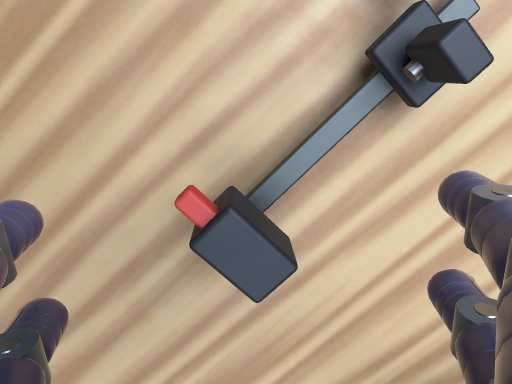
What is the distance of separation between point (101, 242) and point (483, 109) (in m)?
0.431

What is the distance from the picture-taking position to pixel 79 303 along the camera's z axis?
0.426m

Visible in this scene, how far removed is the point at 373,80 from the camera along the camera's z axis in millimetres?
338

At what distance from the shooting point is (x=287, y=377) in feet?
1.555

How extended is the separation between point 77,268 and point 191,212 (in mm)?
210

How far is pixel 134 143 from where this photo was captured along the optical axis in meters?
0.372

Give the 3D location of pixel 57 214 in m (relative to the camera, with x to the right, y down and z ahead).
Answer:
(-0.213, 0.024, 0.392)

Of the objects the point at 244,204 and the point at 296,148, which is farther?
the point at 296,148

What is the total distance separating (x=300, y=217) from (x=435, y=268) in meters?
0.178

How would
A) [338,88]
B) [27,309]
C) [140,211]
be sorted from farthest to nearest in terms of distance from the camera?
1. [140,211]
2. [338,88]
3. [27,309]

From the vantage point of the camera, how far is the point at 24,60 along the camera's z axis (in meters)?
0.343

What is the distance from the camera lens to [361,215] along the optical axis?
408 mm

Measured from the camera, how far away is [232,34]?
344mm

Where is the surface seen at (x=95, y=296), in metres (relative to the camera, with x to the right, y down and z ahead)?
(-0.187, 0.122, 0.424)

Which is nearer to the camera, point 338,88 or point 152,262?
point 338,88

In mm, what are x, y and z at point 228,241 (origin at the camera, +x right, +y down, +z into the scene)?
(-21, 39, 284)

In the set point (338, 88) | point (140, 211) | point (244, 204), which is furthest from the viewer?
point (140, 211)

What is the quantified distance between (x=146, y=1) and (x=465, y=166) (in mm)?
364

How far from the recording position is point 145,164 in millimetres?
379

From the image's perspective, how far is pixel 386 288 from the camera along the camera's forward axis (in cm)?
43.9

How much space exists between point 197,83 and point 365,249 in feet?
0.854

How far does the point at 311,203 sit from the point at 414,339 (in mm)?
234

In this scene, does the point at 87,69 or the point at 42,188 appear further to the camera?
the point at 42,188
